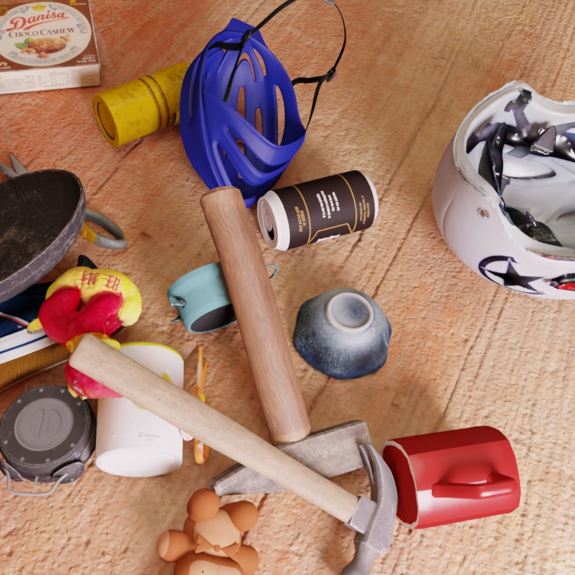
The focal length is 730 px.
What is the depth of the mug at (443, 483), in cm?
66.2
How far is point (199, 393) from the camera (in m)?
0.71
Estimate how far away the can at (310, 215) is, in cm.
85.7
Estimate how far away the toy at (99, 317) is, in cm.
66.9
